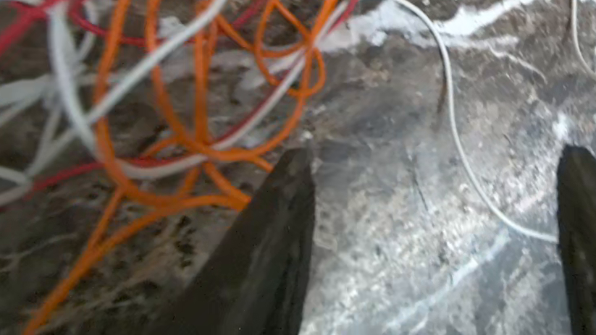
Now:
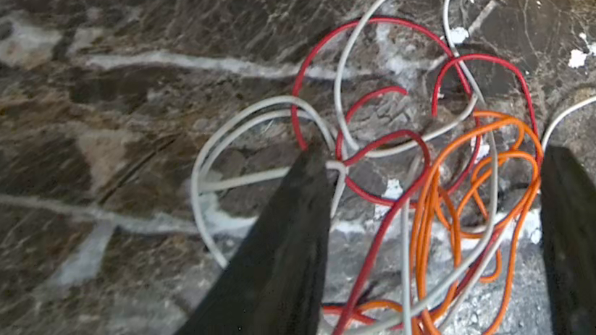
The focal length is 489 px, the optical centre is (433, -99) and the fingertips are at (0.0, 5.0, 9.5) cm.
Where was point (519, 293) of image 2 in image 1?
[363, 98]
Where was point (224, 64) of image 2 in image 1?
out of view
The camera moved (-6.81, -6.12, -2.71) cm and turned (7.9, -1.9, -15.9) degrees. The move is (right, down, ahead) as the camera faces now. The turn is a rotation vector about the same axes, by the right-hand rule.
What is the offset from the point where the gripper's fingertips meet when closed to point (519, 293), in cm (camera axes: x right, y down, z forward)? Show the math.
Match in image 1: (363, 98)
Lens distortion: small
Corrected for the turn = (363, 98) rotated by (-7.9, 1.9, 15.9) degrees = (311, 152)
Disparity in x = 311 - 519 = -208 px
Pixels from centre = 311 - 433 = -122 px
Depth = (focal length * move right - pixels from centre * move ahead) / disparity = (489 * (-6.81) - (-122) * (-2.71)) / (-208) = (-3330.09 - 330.62) / (-208) = -3660.71 / (-208) = 17.6 cm
Right of the camera ≈ 3.1 cm
Down from the camera ≈ 13.3 cm
Offset = (right, down, depth) - fingertips = (3.1, 13.3, 17.6) - (0.0, 5.0, 9.5) = (3.1, 8.3, 8.1) cm
Between the fingers? no
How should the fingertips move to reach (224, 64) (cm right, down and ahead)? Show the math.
Match in image 1: out of view, so can't triangulate
Depth by eye ≈ 15.5 cm
Right of the camera ≈ -6.6 cm
Down from the camera ≈ 4.8 cm
Offset = (right, down, depth) - fingertips = (-6.6, 4.8, 15.5) - (0.0, 5.0, 9.5) = (-6.6, -0.2, 6.0) cm
Between the fingers? no
